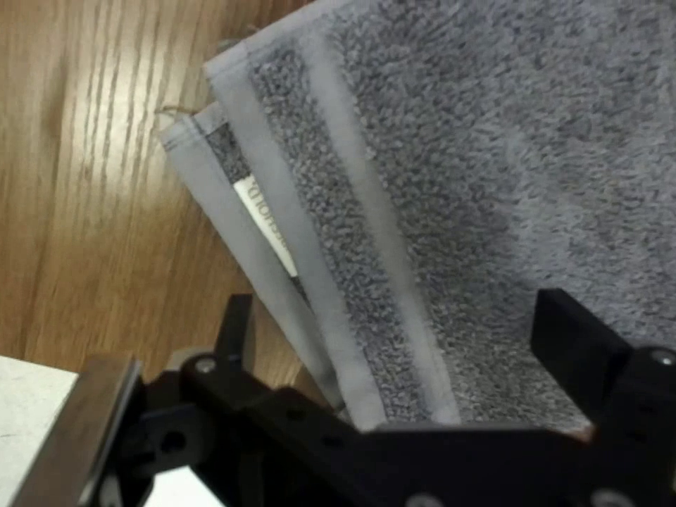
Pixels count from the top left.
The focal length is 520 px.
- depth at the white tag at column 266, row 225: 184 millimetres
- farther from camera (the surface at column 133, row 386 vs the surface at column 498, row 84): The surface at column 498, row 84
- the surface at column 345, row 148 depth estimate: 169 millimetres
- point-to-point distance the white tag at column 266, row 225–the surface at column 44, row 426: 1125 millimetres
- depth reading for the surface at column 2, row 91: 166 millimetres
